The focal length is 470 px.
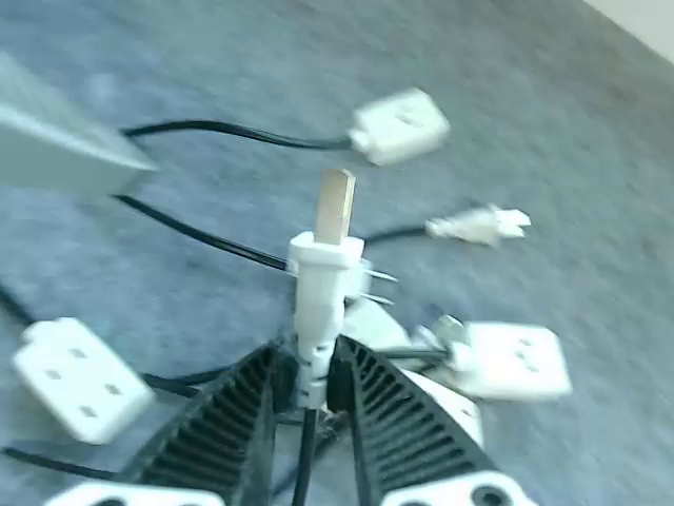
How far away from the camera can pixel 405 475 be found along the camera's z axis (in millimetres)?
81

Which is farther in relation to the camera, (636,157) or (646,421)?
(636,157)

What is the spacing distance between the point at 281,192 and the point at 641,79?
0.283 m

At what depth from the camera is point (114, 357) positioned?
0.208 m

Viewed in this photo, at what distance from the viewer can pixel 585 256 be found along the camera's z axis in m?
0.288

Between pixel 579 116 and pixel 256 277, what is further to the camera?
pixel 579 116

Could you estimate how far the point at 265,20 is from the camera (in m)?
0.303

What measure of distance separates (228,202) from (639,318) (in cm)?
24.5

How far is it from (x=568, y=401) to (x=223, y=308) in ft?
0.612

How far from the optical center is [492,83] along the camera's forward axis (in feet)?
1.055

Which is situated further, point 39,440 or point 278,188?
point 278,188

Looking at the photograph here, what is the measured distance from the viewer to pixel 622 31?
1.198 feet

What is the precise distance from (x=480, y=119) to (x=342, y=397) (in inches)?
9.59

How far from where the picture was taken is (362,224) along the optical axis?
266mm

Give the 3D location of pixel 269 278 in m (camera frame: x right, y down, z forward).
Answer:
(-0.042, 0.013, 0.245)

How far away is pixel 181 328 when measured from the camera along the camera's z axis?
0.230 m

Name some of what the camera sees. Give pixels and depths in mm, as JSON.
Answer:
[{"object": "white two-prong plug", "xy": [318, 290], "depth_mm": 118}, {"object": "single white outlet", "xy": [400, 124], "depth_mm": 283}, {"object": "loose plug", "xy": [476, 224], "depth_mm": 270}]

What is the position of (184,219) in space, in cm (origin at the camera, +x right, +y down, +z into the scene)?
(-8.5, -1.7, 24.5)
